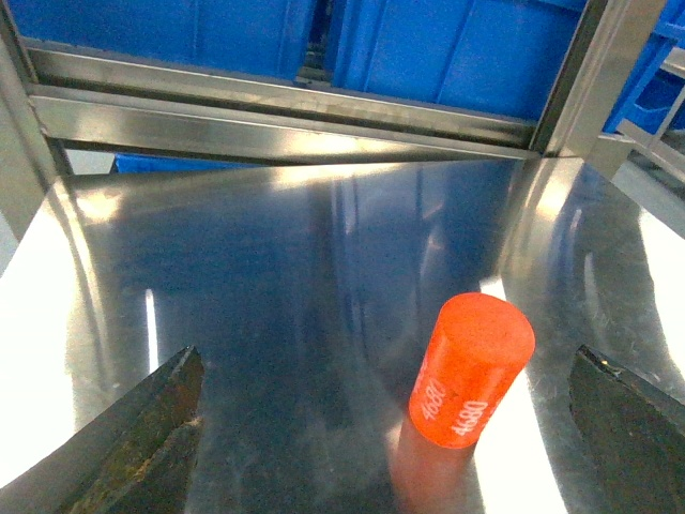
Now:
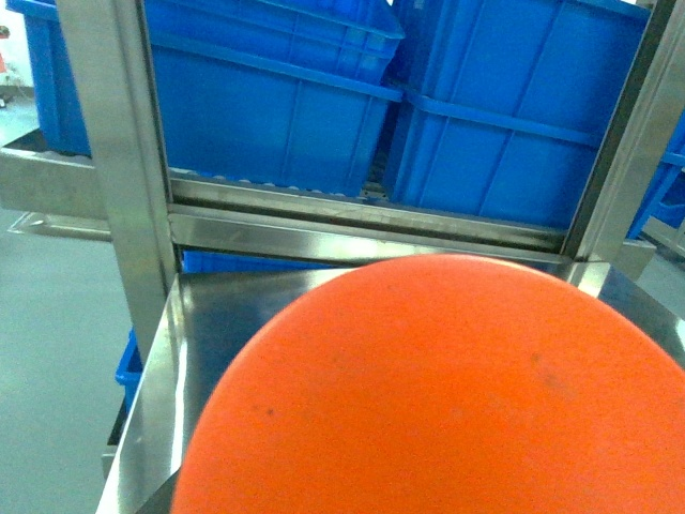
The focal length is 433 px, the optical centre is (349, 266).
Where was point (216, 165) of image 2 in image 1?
[105, 37]
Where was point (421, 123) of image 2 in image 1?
out of view
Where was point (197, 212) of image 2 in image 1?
[72, 95]
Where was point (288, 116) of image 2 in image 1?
out of view
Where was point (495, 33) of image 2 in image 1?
out of view
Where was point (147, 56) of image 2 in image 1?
out of view
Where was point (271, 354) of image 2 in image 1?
moved
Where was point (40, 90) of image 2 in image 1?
out of view
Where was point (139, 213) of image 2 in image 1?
out of view
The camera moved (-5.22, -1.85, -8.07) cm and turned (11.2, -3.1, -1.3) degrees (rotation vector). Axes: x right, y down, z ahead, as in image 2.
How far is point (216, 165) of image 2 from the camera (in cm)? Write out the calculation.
Match in image 1: (105, 37)
Lens distortion: small
With the camera's turn undone = (105, 37) rotated by (-11.2, 3.1, 1.3) degrees = (156, 136)
Disparity in x = 156 − 216 = -60 px
Pixels from centre = 156 − 349 = -193 px
Depth = (focal length × move right − pixels from centre × move ahead) / disparity = (433 × (-5.22) − (-193) × (-8.07)) / (-60) = (-2260.26 − 1557.51) / (-60) = -3817.77 / (-60) = 63.6 cm
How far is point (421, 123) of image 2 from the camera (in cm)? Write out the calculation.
Match in image 1: out of view, so can't triangulate
Depth by eye ≈ 59.0 cm
